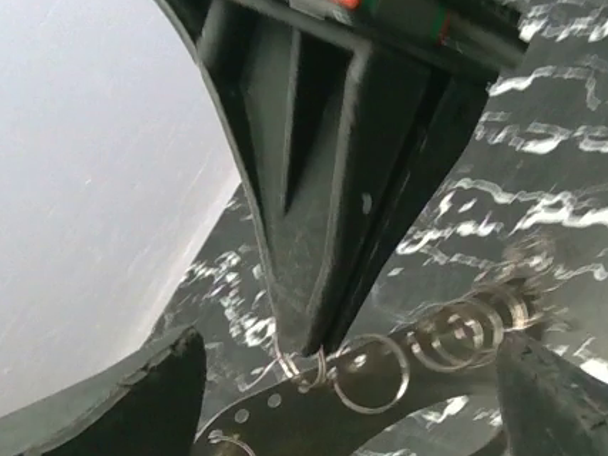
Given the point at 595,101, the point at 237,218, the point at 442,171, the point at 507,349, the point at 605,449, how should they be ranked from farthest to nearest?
the point at 237,218 > the point at 595,101 > the point at 442,171 > the point at 507,349 > the point at 605,449

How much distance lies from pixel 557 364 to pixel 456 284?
292mm

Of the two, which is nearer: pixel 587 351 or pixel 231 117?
pixel 231 117

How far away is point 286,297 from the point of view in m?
0.158

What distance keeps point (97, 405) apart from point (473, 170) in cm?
38.8

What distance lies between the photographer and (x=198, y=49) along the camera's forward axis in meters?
0.169

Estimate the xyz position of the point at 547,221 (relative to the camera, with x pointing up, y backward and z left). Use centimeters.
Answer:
(0.4, -37.2, -15.2)

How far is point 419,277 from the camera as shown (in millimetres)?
421

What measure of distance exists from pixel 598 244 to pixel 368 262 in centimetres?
23.6

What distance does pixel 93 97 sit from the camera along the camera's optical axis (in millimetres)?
617

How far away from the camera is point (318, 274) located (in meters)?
0.151

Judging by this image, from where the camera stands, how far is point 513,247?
379 millimetres

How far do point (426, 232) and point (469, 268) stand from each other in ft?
0.181

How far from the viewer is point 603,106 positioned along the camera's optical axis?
0.390 metres

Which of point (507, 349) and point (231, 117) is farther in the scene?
point (231, 117)

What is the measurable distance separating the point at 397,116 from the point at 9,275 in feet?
1.787

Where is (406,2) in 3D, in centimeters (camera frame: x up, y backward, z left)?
(4.5, -12.5, -2.1)

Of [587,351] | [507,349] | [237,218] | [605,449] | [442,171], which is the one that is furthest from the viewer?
[237,218]

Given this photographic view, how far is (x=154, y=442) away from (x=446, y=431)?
26.4 centimetres

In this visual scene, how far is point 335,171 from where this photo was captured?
138 mm

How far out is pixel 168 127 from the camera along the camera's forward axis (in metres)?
0.663

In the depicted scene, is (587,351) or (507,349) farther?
(587,351)

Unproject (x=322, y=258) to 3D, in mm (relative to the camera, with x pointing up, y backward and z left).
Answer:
(-8, -150, -5)
